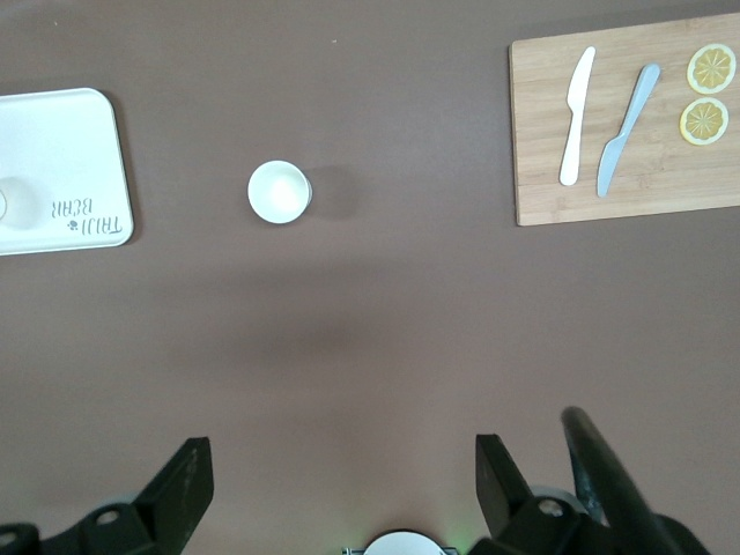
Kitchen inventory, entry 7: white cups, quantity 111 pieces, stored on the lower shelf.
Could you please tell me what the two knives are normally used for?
Cutting or spreading food
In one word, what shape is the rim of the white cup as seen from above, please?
Round
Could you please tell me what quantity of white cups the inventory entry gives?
The inventory entry gives a quantity of 111 pieces.
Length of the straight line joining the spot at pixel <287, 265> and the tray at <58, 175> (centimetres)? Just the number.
35.9
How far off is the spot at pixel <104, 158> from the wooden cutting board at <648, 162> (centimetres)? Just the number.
75.5
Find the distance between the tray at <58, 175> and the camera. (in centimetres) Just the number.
64.7
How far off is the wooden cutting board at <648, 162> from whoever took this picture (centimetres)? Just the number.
59.2
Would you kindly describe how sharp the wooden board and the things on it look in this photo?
They are reasonably sharp, with clear edges and visible detail.
